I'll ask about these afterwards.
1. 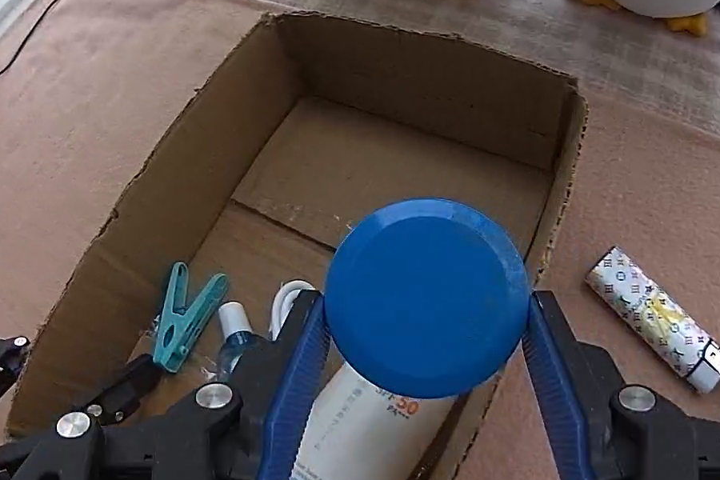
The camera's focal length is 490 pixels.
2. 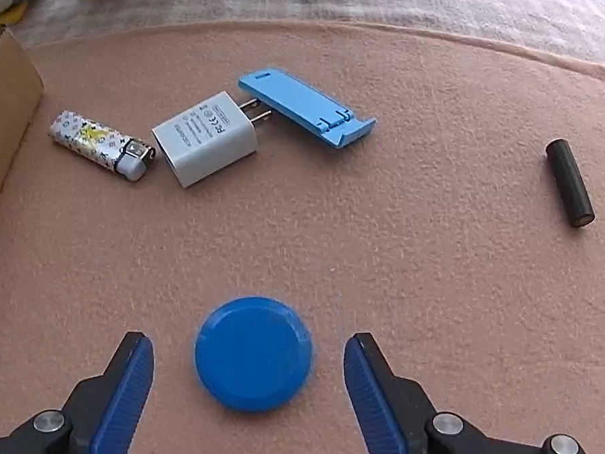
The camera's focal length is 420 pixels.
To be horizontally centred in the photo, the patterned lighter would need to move right.
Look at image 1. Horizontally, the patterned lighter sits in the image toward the right.
